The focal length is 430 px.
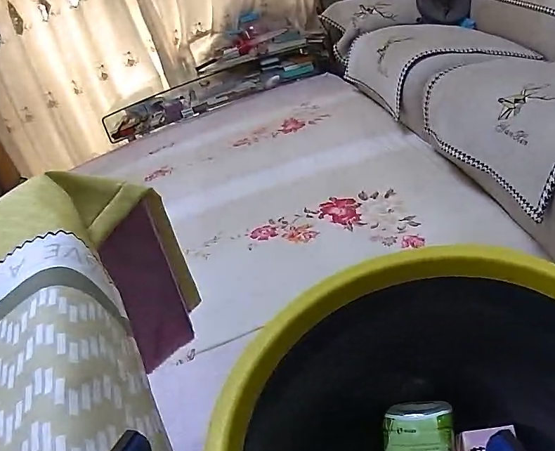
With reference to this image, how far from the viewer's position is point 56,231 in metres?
0.31

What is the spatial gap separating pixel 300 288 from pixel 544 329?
0.75 metres

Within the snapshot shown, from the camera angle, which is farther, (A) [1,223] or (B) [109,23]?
(B) [109,23]

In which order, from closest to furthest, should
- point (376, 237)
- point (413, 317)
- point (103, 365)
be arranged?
point (103, 365), point (413, 317), point (376, 237)

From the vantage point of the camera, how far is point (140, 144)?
2.23m

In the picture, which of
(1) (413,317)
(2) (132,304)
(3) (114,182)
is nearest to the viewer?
(1) (413,317)

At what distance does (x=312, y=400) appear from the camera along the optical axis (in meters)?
0.24

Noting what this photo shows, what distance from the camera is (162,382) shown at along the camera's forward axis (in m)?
0.83

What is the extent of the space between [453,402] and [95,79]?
2.79m

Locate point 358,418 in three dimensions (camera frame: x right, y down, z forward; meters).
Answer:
(0.055, 0.131, 0.272)

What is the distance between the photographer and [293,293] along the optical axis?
37.30 inches

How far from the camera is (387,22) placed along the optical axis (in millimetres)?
1734

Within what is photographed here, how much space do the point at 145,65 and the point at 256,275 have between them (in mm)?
2094

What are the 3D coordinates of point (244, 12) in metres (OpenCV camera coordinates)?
(-0.230, -1.351, 2.489)

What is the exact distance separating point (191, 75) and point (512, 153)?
222.8 centimetres

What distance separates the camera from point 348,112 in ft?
5.72

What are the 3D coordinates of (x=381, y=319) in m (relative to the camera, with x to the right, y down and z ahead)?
(0.063, 0.056, 0.253)

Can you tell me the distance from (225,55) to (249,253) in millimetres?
1747

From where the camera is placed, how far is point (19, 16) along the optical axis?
2107mm

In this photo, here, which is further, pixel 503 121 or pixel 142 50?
pixel 142 50

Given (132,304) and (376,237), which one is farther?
(376,237)

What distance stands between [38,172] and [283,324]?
2915 millimetres

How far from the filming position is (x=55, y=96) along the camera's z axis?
2.44 metres
